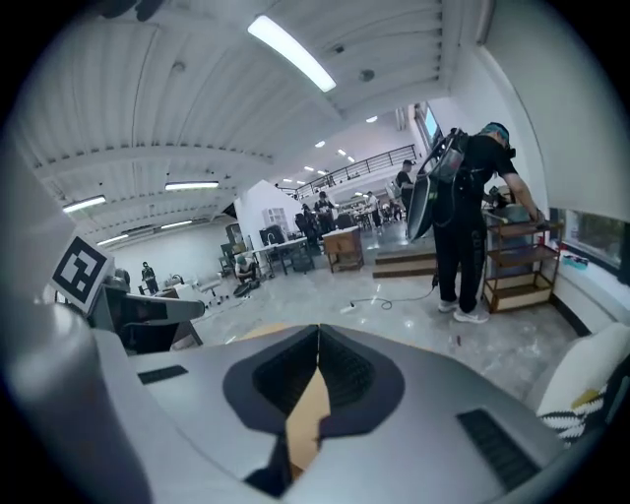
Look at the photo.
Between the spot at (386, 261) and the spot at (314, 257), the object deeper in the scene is the spot at (314, 257).
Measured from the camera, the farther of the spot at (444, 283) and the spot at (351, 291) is the spot at (351, 291).
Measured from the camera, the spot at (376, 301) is 1.54 metres away.
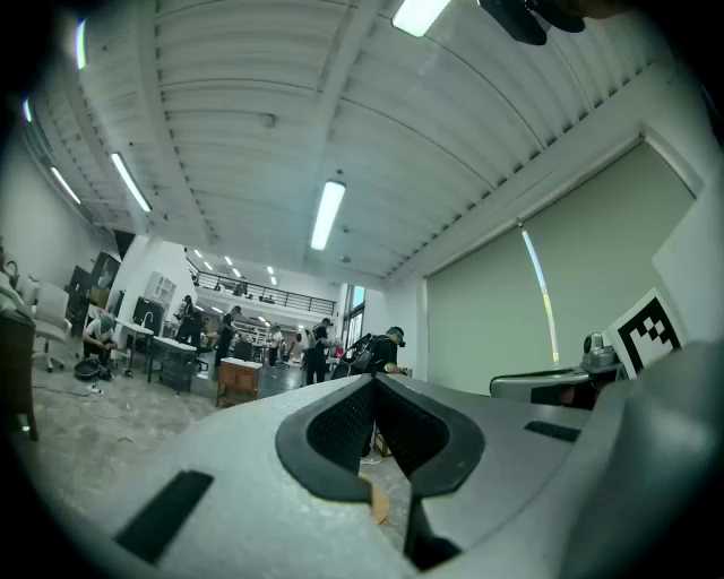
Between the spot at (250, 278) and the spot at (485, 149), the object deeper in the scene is the spot at (250, 278).
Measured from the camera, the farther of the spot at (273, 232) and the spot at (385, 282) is the spot at (385, 282).
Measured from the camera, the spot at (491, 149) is 1.12 metres away.
